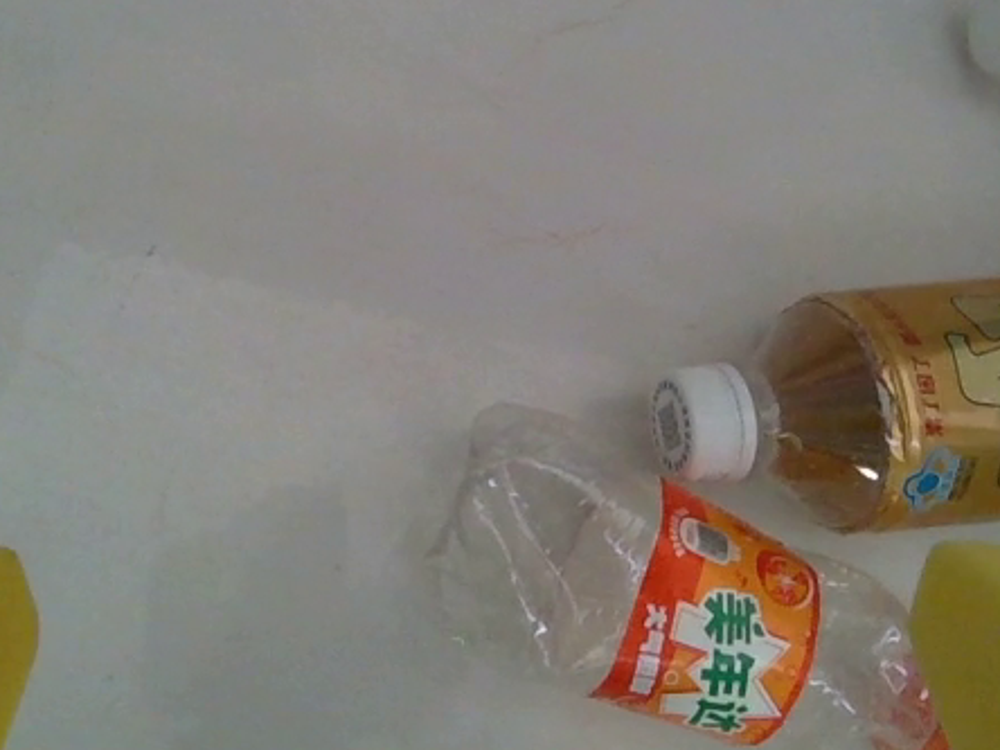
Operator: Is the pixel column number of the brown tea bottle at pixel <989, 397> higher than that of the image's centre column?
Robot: yes
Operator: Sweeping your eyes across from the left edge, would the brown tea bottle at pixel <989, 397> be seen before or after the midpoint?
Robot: after
